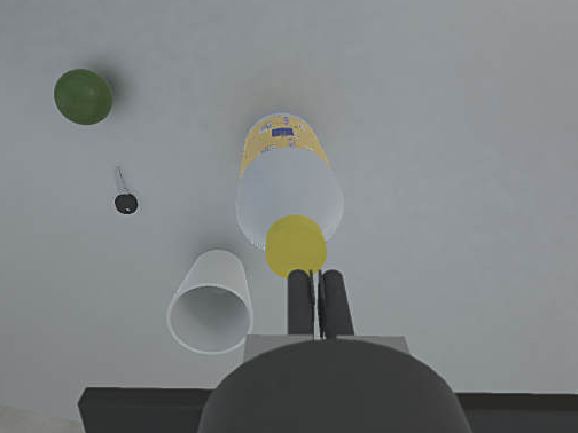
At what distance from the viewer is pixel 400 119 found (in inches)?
15.25

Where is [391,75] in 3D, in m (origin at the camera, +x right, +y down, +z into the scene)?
(0.084, -0.117, 0.372)

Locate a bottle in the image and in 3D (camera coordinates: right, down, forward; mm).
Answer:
(287, 194), at (-1, -12, 237)

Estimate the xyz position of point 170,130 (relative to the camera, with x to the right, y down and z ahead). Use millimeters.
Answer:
(-102, -74, 379)

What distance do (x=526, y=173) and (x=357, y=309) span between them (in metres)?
0.206

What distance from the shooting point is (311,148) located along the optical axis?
0.285 m

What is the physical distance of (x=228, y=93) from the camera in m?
0.370

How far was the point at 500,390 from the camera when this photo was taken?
519 mm

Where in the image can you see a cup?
(212, 307)

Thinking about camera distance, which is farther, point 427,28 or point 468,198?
point 468,198

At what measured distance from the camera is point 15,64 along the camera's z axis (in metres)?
0.351

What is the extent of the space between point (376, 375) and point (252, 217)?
0.172 m

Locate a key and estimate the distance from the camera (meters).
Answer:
(124, 195), 0.397 meters

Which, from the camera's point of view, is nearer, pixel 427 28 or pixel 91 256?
pixel 427 28

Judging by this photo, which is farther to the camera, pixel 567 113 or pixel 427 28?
pixel 567 113

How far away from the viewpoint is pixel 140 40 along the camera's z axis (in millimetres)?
350

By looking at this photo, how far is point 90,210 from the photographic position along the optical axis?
404mm

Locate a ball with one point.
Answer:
[83,96]

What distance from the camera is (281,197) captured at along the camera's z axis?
0.775ft

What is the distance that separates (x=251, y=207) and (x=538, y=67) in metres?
0.286

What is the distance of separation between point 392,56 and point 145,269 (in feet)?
0.977
